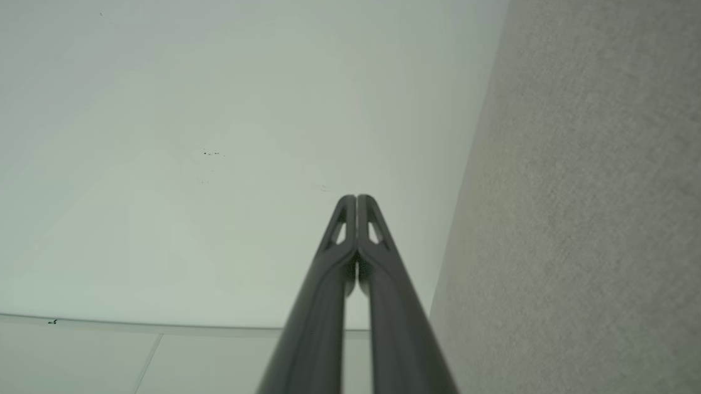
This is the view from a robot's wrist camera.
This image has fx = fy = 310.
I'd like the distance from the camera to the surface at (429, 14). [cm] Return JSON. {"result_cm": 43.3}
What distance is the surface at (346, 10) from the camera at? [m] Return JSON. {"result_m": 0.429}
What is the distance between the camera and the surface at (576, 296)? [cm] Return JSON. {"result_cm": 18.1}
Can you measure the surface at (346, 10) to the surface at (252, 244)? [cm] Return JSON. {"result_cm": 48.8}
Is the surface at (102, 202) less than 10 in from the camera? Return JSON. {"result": false}
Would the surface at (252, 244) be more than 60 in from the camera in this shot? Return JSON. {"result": false}
